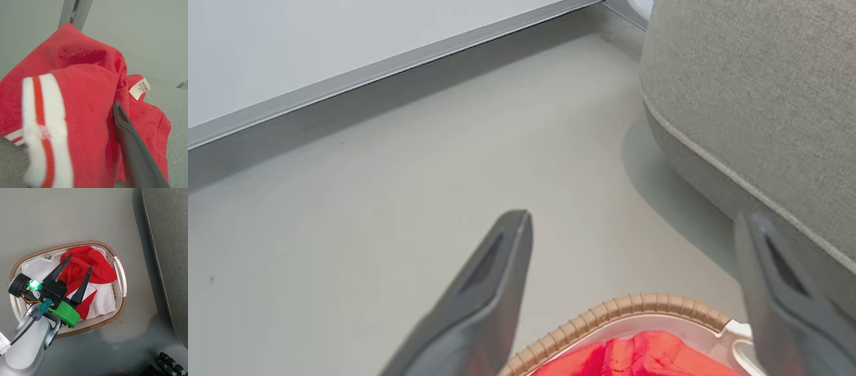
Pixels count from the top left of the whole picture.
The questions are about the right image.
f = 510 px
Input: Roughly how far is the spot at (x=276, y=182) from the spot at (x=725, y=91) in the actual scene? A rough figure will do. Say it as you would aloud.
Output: Forty-three centimetres.
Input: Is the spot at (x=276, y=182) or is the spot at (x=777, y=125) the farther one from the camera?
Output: The spot at (x=276, y=182).
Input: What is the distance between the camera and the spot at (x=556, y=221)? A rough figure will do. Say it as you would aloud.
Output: Fifty centimetres.
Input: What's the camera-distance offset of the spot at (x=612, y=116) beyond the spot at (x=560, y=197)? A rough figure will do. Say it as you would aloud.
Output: Nine centimetres.
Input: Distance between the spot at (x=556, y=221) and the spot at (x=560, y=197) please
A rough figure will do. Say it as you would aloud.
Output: Three centimetres.
